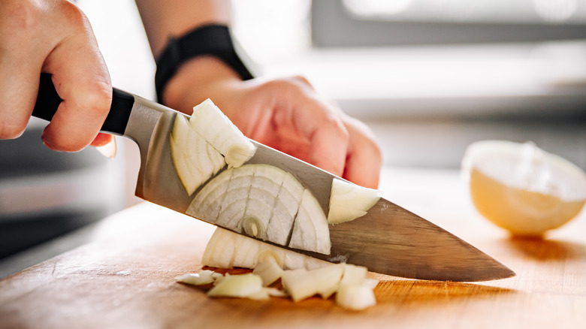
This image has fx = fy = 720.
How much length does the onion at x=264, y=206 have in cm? 6.9
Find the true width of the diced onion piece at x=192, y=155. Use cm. 2.2
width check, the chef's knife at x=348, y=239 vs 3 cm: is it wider yes
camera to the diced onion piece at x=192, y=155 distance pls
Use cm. 37.4
